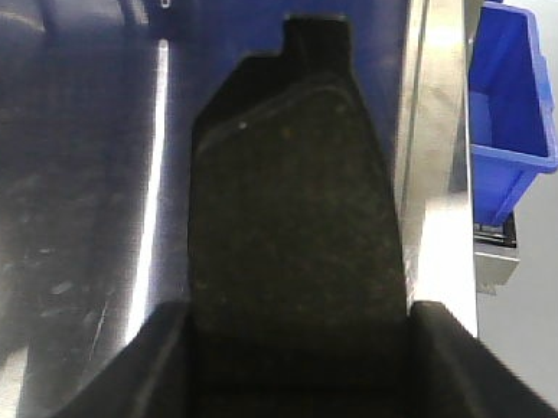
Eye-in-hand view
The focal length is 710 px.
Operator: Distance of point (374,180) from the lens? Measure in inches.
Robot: 4.4 in
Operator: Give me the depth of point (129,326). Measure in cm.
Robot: 36.4 cm
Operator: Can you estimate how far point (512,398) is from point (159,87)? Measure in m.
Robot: 0.412 m
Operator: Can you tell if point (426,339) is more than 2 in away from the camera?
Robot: yes
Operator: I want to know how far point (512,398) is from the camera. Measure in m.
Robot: 0.086 m
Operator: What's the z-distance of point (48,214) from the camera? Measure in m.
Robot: 0.408 m
